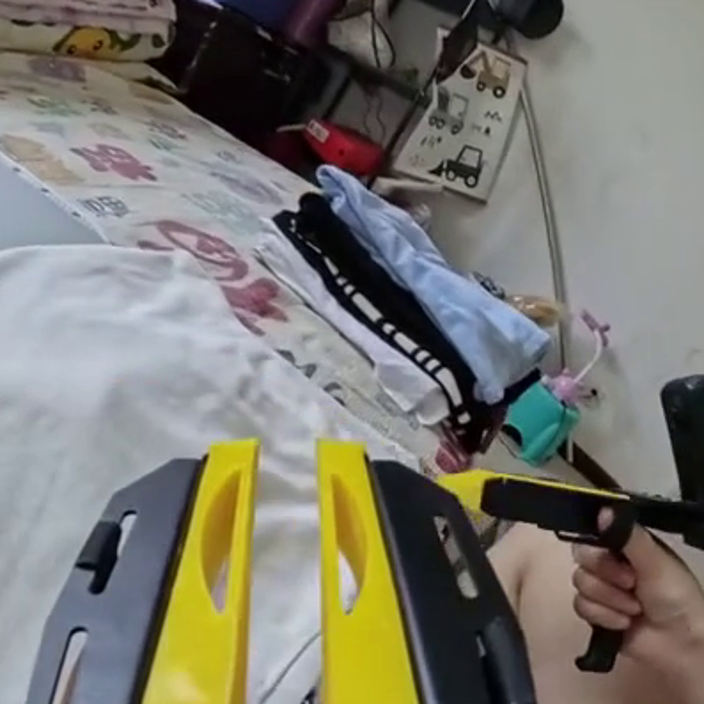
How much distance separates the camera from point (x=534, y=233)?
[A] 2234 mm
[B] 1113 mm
A
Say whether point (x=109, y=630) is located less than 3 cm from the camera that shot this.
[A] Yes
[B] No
B
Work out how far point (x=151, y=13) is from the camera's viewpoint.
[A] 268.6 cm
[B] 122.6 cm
B
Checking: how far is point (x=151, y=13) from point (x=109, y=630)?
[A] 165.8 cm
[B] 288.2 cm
A
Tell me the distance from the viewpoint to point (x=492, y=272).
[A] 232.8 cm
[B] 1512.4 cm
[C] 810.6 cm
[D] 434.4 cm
A
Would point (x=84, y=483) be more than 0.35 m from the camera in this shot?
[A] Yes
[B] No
B
